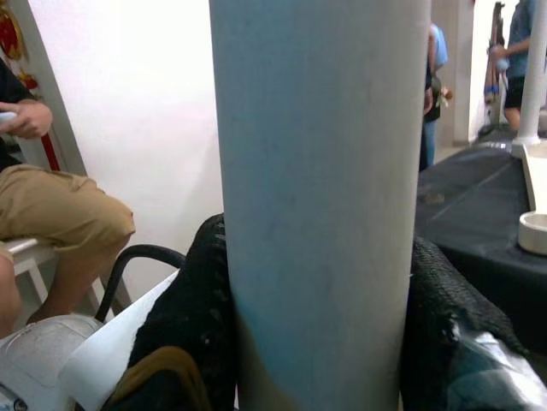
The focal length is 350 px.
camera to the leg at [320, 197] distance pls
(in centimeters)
Roughly 5.3 centimeters
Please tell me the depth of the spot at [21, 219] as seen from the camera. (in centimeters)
Roughly 90.1 centimeters
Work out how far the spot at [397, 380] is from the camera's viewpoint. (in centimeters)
Roughly 6.6 centimeters
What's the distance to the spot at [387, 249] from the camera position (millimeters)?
Roughly 56 millimeters
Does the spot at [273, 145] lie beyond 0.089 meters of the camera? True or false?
False
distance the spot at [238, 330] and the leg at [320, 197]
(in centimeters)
Roughly 3.0 centimeters
